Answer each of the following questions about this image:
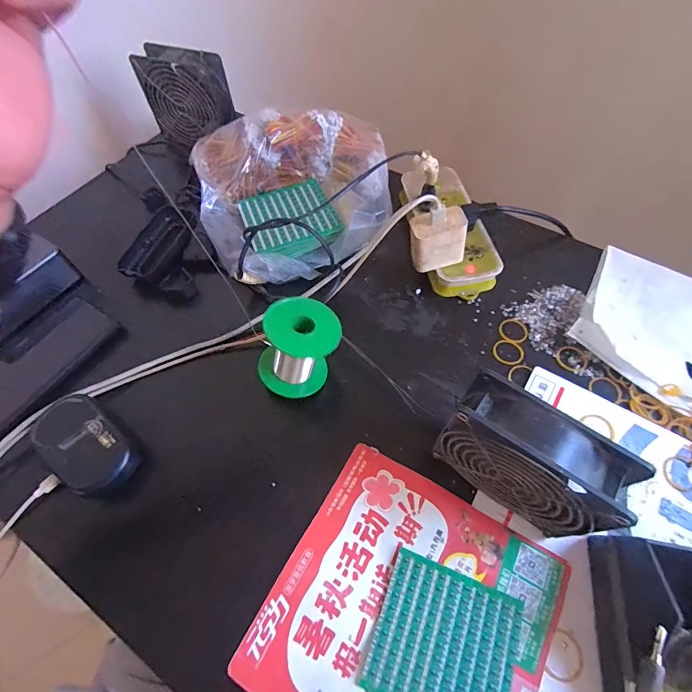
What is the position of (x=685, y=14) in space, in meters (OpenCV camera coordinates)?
(0.626, -0.611, 0.700)

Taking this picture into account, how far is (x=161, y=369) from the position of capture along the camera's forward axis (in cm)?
40.0

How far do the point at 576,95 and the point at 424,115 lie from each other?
0.328 meters

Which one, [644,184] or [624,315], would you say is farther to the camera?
[644,184]

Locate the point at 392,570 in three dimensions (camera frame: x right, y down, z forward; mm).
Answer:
(38, 181, 306)

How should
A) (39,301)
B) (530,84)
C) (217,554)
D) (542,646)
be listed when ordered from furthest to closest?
(530,84) > (39,301) > (217,554) > (542,646)

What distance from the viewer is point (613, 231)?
2.803ft

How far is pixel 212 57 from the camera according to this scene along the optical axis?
49.7cm

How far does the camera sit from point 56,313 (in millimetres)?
442

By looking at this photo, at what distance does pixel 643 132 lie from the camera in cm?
78.9

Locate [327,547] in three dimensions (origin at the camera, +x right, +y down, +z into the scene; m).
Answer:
(-0.016, 0.167, 0.315)

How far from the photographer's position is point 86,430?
34.0 centimetres

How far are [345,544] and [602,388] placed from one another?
0.971 ft

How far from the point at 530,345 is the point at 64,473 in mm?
471

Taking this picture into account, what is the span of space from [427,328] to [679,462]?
10.27 inches

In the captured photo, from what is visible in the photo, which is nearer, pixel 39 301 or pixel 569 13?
pixel 39 301

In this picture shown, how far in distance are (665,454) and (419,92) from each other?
88.8cm

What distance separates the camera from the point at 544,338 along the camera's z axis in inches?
16.33

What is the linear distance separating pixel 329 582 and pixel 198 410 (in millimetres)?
193

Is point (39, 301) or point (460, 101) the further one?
point (460, 101)

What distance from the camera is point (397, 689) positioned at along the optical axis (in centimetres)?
27.0

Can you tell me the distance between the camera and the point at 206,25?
1.892 ft

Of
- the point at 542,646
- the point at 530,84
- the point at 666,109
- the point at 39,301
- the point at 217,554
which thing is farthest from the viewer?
the point at 530,84
